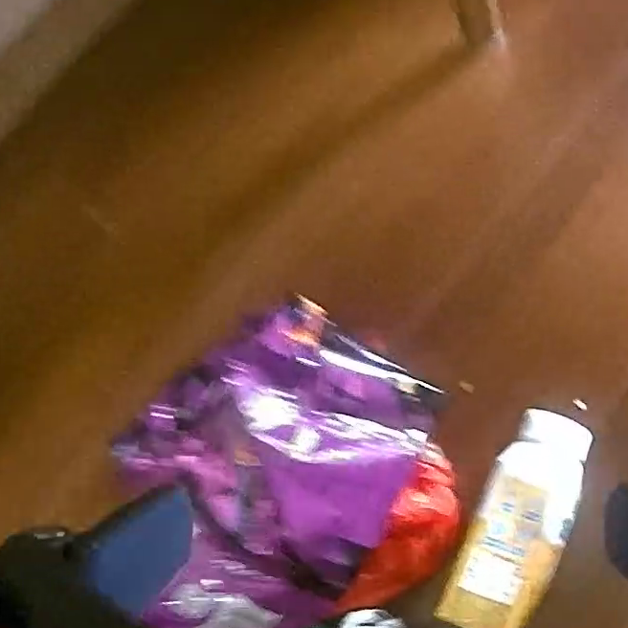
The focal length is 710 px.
Switching this landscape shot to portrait by rotating it 90 degrees to the right, is the red wrapper at 410,543 below or above the bottle at 515,528? above
Which would be the incorrect pick if the instruction was 'take the one on the right in this view', the bottle at 515,528 or the red wrapper at 410,543? the red wrapper
